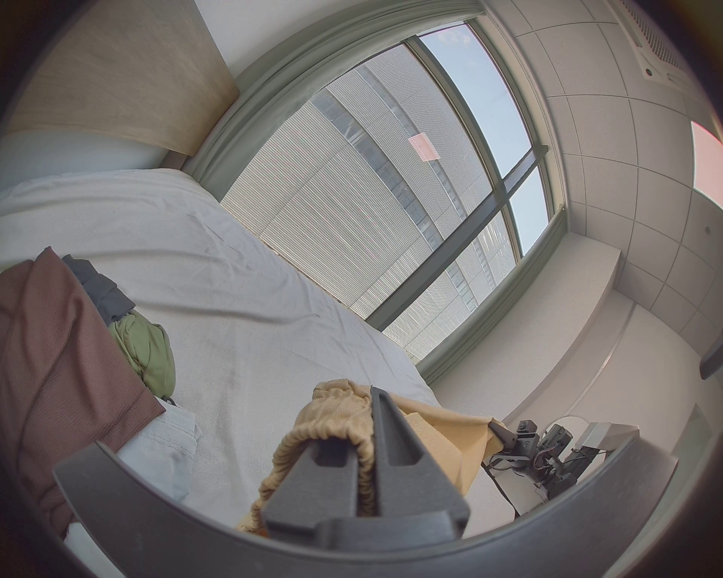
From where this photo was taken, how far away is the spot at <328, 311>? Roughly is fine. That's 0.94 m.
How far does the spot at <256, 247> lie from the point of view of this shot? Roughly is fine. I'd estimate 0.80 m.
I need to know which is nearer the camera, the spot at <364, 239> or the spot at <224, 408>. Going with the spot at <224, 408>.
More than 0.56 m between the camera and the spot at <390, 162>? yes
